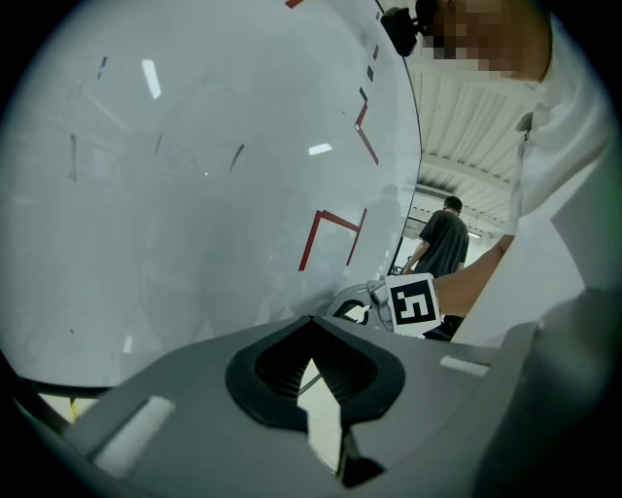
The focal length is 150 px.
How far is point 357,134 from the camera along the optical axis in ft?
0.605

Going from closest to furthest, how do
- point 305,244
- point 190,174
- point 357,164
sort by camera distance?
point 190,174
point 305,244
point 357,164

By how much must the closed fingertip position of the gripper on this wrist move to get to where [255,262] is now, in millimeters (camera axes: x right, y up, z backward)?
(-62, 39, -24)

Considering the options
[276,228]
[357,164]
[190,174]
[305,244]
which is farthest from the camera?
[357,164]

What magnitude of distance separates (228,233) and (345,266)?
0.780 ft

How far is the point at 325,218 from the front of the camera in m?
0.192

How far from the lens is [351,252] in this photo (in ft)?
0.967

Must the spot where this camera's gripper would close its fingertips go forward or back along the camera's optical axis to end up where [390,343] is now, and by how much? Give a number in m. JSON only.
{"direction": "back", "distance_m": 0.052}

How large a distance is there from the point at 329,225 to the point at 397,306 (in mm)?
147

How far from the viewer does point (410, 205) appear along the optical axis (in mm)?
760

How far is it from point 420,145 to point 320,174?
0.934 meters

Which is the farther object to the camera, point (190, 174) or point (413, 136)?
point (413, 136)

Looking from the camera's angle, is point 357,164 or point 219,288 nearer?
point 219,288

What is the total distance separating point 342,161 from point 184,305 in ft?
0.775

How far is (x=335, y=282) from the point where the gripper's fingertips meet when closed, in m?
0.183

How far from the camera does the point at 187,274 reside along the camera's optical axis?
9.0 centimetres

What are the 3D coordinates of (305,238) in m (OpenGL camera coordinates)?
(-0.007, 0.010, -0.177)

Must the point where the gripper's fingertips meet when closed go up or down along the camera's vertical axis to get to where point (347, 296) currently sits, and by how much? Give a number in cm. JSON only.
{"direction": "down", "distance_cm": 3.2}

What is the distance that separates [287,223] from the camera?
0.486 ft

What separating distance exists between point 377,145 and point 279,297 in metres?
0.320

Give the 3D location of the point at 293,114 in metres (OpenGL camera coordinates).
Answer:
(-0.016, 0.123, -0.107)

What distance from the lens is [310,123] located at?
0.123 meters

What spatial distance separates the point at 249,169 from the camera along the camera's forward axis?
0.101 meters

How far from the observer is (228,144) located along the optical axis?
0.272ft

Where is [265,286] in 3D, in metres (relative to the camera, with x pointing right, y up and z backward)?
(-0.050, -0.043, -0.154)

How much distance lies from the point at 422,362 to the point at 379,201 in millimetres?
355

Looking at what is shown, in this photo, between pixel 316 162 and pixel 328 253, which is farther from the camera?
pixel 328 253
